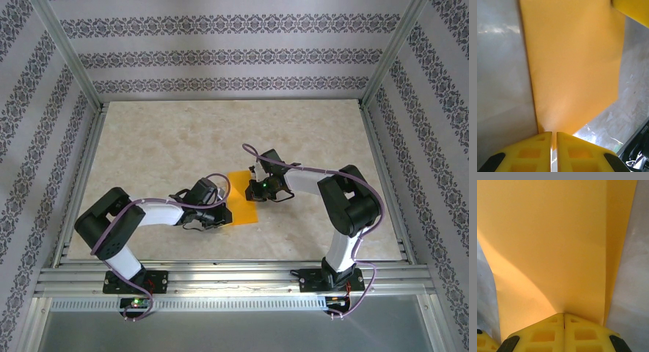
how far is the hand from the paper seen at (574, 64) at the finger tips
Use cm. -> about 5.0 centimeters
